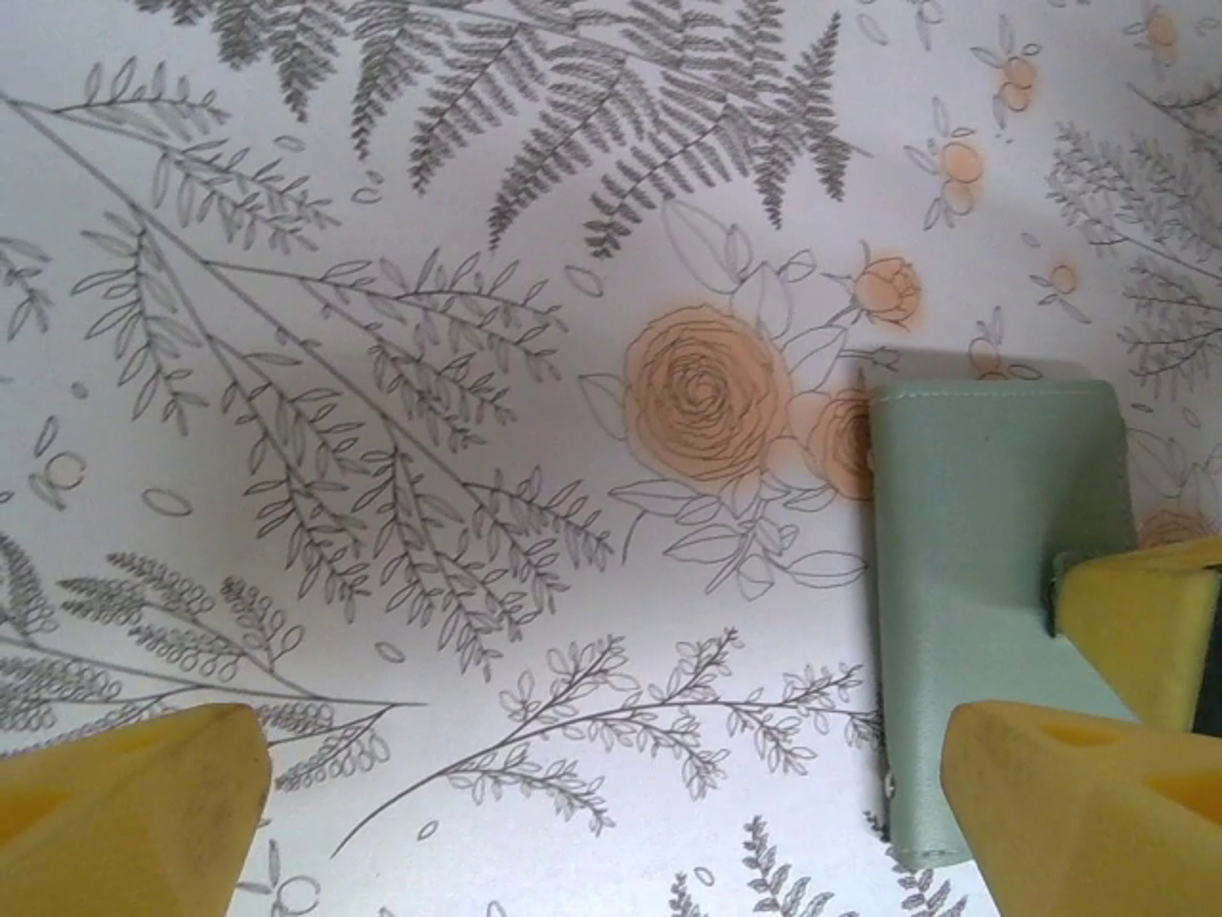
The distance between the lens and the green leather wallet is 16.7 centimetres.
